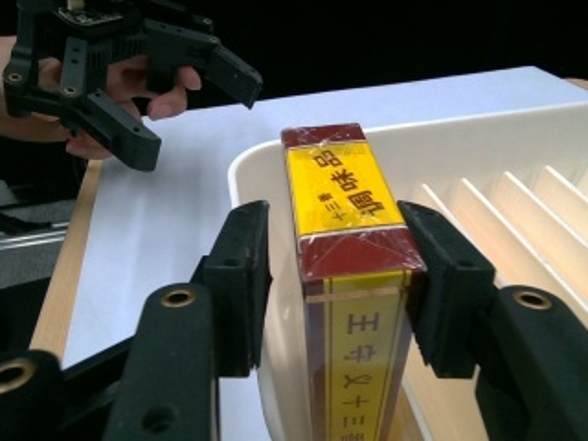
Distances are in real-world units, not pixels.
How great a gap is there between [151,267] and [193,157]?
12.8 cm

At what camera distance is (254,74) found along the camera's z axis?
25.8cm

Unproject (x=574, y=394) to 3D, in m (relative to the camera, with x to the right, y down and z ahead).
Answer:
(0.035, 0.022, 0.050)

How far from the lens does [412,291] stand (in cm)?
8.2

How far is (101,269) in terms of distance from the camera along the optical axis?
0.817 ft

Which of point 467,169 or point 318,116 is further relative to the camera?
point 318,116

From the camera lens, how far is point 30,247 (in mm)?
1152

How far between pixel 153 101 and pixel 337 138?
17.8 centimetres

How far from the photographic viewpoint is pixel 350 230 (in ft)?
0.285

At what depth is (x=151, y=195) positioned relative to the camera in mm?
306

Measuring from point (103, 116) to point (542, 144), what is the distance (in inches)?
8.56

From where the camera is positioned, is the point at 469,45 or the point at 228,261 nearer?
the point at 228,261

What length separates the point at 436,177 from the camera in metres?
0.197

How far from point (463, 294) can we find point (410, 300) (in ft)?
0.039

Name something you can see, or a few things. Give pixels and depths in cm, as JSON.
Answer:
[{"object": "box", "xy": [346, 274], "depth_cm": 7.9}]

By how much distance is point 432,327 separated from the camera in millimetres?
80

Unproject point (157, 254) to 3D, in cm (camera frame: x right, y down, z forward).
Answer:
(-8.8, 2.2, 25.7)

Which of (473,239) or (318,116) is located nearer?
(473,239)
